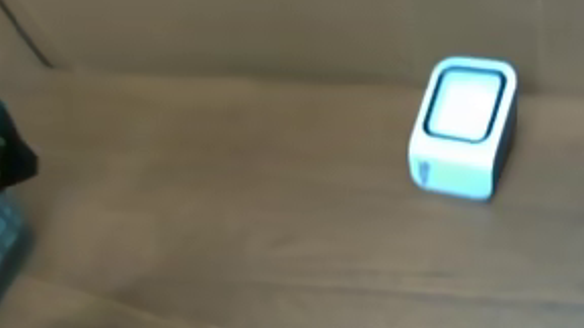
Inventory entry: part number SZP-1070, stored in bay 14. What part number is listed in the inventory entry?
SZP-1070
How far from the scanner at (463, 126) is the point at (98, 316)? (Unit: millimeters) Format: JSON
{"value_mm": 459}
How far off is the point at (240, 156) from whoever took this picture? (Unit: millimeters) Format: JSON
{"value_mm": 852}
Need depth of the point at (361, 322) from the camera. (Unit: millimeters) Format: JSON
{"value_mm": 640}
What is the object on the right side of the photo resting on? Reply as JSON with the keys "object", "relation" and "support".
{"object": "white device", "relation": "on", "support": "brown surface"}
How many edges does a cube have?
A cube has 12 edges.
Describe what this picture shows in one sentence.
A blurry view of a brown surface with a small white device with rounded corners and a pale square panel on the right, and part of something dark at the left edge.
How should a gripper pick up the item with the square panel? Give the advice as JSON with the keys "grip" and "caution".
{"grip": "hold it by its two opposite sides with a light, even squeeze", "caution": "avoid pressing on the square panel"}
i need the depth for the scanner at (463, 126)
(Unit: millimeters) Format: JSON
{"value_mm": 677}
